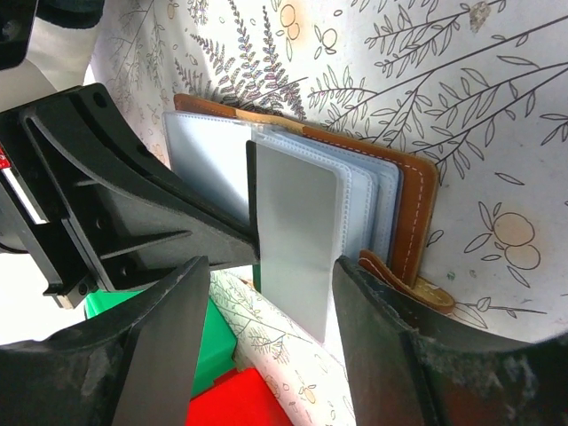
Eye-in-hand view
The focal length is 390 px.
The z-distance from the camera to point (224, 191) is 200 millimeters.
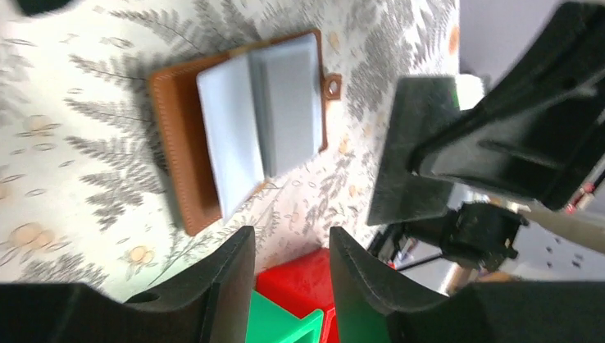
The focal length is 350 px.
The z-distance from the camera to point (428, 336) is 47 millimeters.
